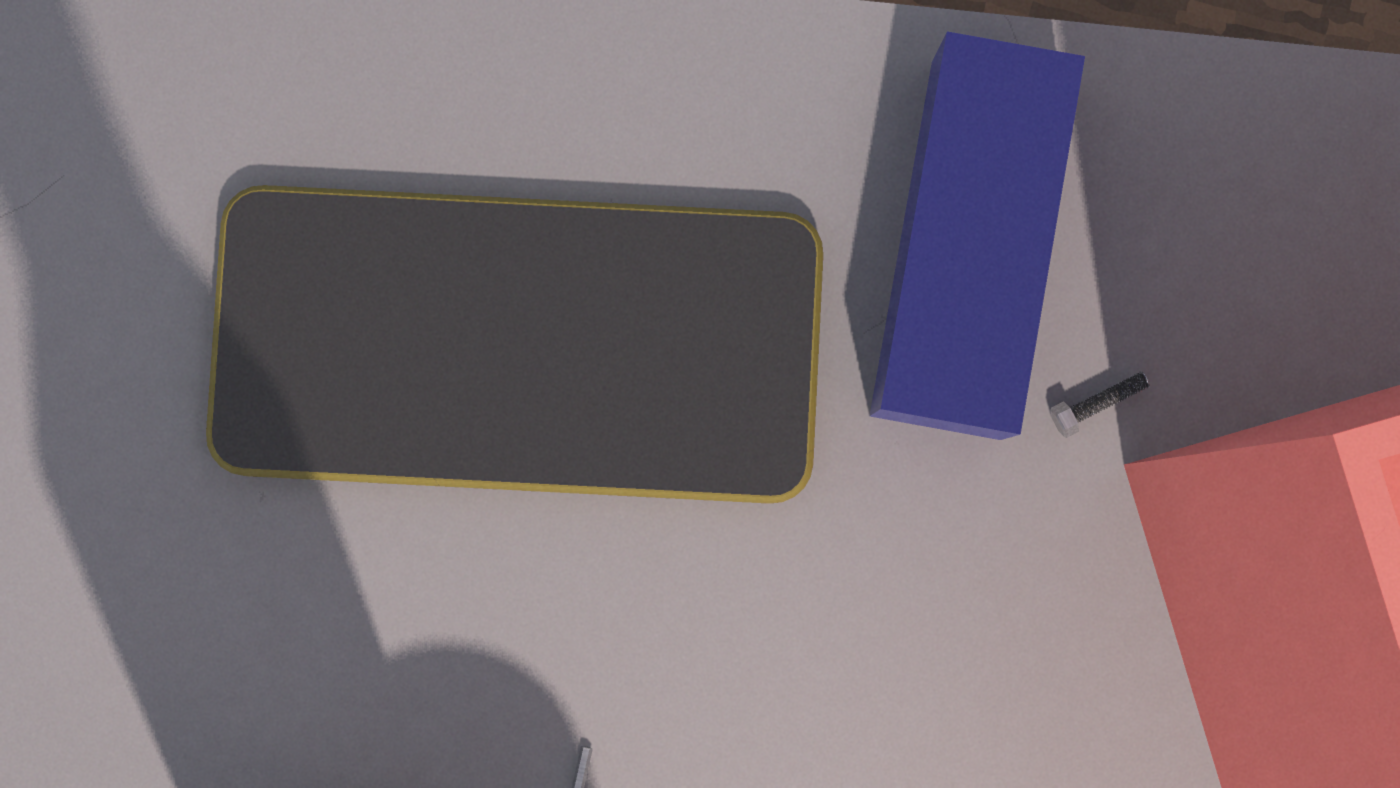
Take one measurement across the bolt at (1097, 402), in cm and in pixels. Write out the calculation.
True size ≈ 2.8 cm
Edges: (1055, 424), (1147, 378)
Apparent size = √((1147 − 1055)² + (424 − 378)²) = 103 px
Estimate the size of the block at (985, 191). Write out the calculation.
True size ≈ 10.0 cm
Edges: (944, 429), (1012, 43)
Apparent size = √((1012 − 944)² + (429 − 43)²) = 392 px
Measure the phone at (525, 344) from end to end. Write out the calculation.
True size ≈ 16.0 cm
Edges: (213, 328), (817, 359)
Apparent size = √((817 − 213)² + (359 − 328)²) = 605 px
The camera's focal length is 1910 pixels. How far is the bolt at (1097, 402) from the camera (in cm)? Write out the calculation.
Distance from the camera = focal length × true size ÷ apparent size = 1910 × 2.8 ÷ 103 = 51.9 cm
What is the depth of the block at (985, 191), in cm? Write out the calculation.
Distance from the camera = focal length × true size ÷ apparent size = 1910 × 10.0 ÷ 392 = 48.7 cm
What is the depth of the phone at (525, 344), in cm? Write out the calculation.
Distance from the camera = focal length × true size ÷ apparent size = 1910 × 16.0 ÷ 605 = 50.5 cm
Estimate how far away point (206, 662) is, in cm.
50.8
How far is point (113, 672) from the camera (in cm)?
50.7
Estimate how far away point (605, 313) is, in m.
0.506
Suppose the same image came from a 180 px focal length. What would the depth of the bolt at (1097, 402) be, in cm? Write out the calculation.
Distance from the camera = focal length × true size ÷ apparent size = 180 × 2.8 ÷ 103 = 4.9 cm
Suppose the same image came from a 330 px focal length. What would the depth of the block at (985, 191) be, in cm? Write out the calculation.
Distance from the camera = focal length × true size ÷ apparent size = 330 × 10.0 ÷ 392 = 8.4 cm
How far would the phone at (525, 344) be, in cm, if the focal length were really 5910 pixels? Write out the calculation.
Distance from the camera = focal length × true size ÷ apparent size = 5910 × 16.0 ÷ 605 = 156.3 cm
